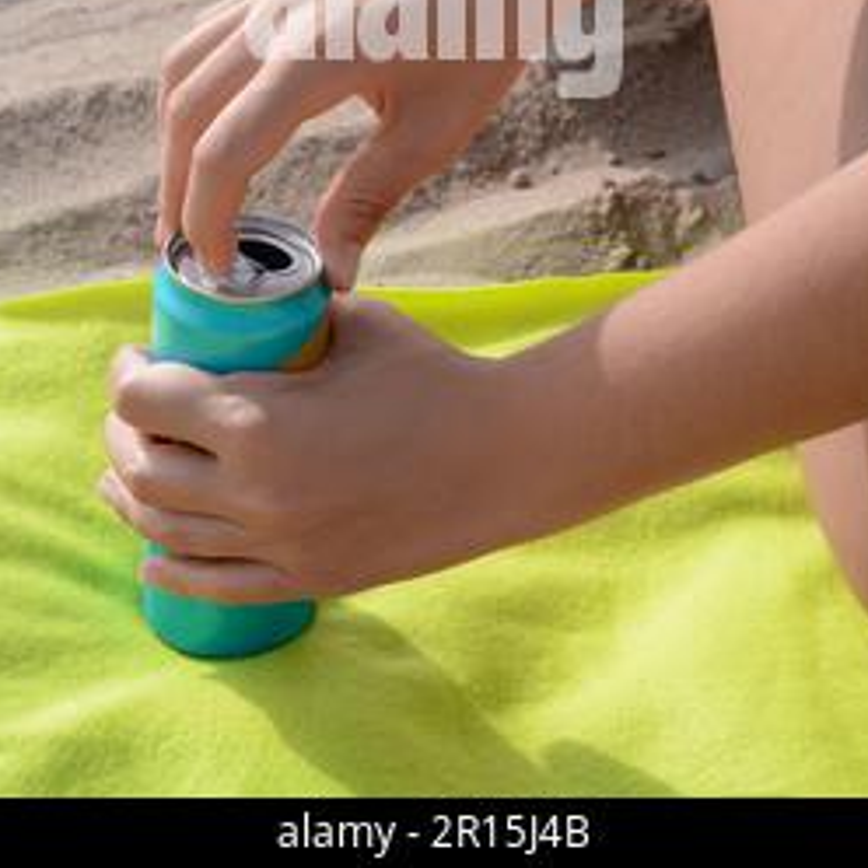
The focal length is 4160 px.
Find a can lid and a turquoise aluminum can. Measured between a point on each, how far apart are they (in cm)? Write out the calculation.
Can lid: pixel (253, 264), depth ~ 135.8 cm
Turquoise aluminum can: pixel (225, 344), depth ~ 133.6 cm
Difference in the image plane ~ 2.6 cm
Depth difference = 135.8 - 133.6 = 2.2 cm
Straight-line distance = sqrt(difference in the image plane**2 + depth difference**2) = sqrt(2.6**2 + 2.2**2) = 3.4 cm
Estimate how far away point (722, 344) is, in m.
1.31
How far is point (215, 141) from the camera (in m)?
1.33
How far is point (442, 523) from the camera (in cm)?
132.8
